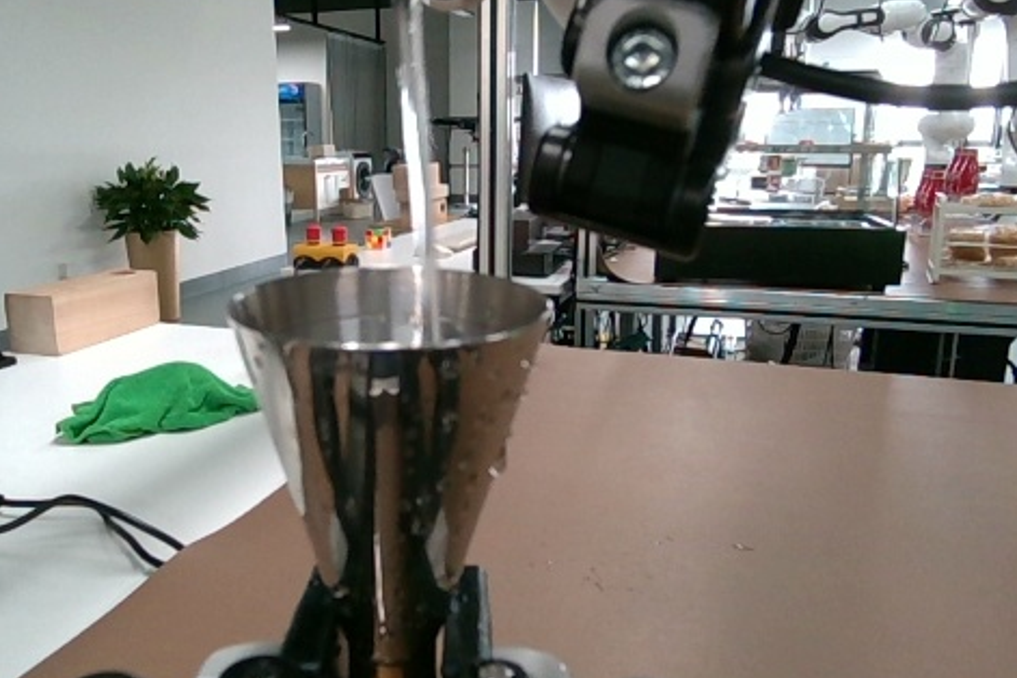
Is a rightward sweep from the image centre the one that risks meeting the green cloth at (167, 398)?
no

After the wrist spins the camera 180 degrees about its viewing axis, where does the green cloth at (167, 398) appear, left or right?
right

